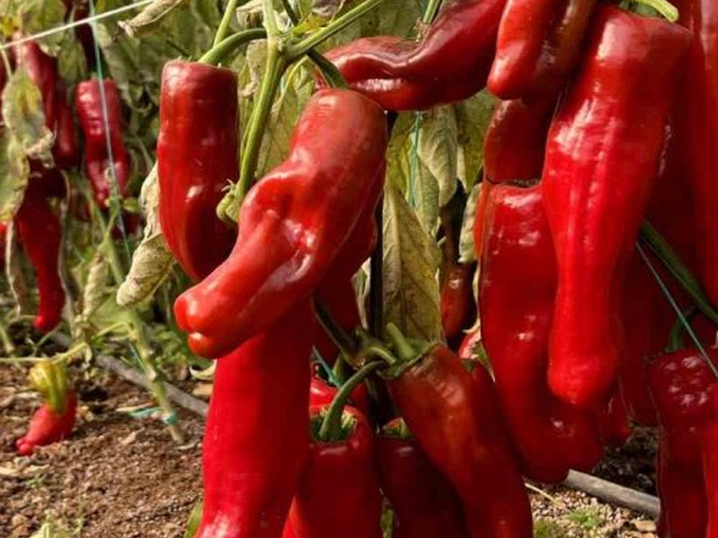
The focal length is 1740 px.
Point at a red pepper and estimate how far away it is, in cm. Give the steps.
Pixel: (605, 189)
Endpoints: (570, 402), (633, 13)
Size in pixels = √((633 - 570)² + (402 - 13)²) = 394 px
Real size ≈ 14.7 cm
Depth = focal length × real size / size in pixels = 1740 × 14.7 / 394 = 64.9 cm
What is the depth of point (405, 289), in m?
0.754
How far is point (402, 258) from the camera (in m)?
0.753
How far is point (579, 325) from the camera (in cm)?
65.5
